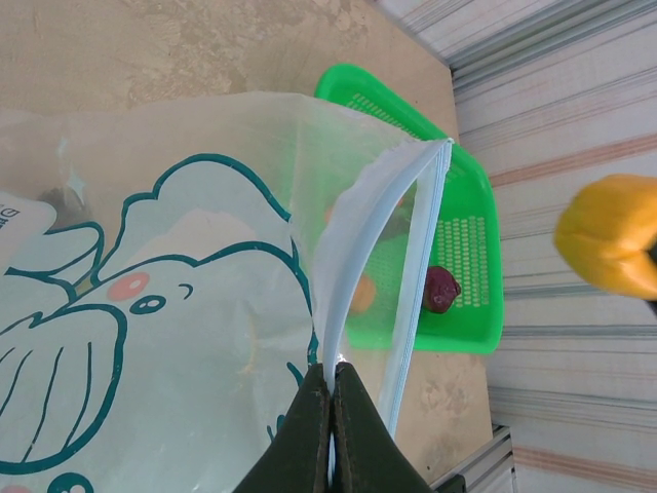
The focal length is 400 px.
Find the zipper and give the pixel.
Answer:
[416, 276]

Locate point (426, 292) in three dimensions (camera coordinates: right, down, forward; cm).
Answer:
(14.1, 6.7, 55.3)

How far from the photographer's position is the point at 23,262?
0.842ft

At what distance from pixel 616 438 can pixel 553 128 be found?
536mm

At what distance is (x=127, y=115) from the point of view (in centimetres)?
31.5

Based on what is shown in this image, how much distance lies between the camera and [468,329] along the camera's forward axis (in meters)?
0.546

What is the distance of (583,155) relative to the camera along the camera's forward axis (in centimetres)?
69.6

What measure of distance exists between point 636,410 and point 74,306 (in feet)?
2.570

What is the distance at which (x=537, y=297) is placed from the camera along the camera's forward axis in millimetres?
733

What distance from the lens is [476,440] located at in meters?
0.654

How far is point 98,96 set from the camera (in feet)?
0.987

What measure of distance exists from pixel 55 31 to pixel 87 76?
0.034 meters

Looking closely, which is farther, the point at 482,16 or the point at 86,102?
the point at 482,16

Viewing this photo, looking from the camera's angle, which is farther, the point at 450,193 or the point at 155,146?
the point at 450,193

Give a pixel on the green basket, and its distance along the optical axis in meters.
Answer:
(475, 257), 0.589 meters

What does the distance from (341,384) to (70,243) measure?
27.0 cm

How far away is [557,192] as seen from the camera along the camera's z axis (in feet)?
2.363

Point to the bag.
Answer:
[154,307]

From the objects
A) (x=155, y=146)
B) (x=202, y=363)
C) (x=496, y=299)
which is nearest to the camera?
(x=202, y=363)

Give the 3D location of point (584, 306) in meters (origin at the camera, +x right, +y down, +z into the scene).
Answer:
(0.447, 0.108, 0.681)
